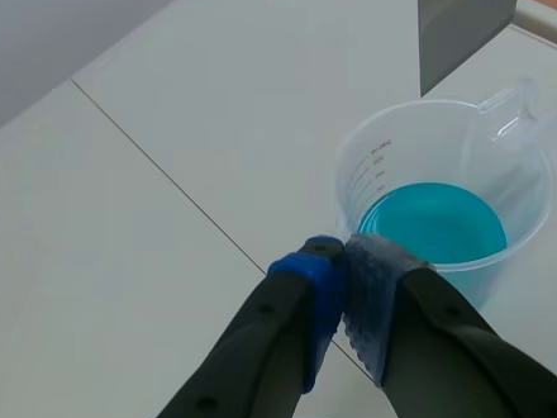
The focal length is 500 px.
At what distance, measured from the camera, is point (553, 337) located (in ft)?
0.797

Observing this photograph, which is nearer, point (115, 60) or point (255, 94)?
point (255, 94)

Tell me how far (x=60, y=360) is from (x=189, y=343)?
0.272ft

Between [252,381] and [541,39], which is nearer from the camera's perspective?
[252,381]

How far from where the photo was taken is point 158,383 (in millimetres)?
279

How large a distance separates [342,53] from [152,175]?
0.554 ft

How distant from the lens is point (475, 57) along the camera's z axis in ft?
1.157

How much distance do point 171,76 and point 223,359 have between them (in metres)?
0.367

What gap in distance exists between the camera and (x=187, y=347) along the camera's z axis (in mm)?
286

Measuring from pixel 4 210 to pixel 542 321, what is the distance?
0.369m

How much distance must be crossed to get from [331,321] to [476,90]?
0.893 ft

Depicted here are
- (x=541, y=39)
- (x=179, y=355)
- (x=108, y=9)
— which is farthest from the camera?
(x=108, y=9)

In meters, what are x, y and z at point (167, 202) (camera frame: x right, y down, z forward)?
(-0.076, -0.004, 0.346)

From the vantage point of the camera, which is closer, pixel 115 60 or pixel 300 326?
pixel 300 326

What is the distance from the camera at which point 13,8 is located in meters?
0.511

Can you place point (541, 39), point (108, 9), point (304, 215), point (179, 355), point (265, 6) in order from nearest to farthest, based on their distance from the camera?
1. point (179, 355)
2. point (304, 215)
3. point (541, 39)
4. point (265, 6)
5. point (108, 9)

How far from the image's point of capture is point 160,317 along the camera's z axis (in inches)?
11.85

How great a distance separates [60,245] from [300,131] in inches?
7.27

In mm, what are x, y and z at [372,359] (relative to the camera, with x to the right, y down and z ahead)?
(23, 36, 116)

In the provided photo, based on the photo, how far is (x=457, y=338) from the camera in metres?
0.081

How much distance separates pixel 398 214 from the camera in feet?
0.909

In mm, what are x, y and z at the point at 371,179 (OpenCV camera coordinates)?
(50, -16, 264)

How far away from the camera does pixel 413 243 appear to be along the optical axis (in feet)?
0.883
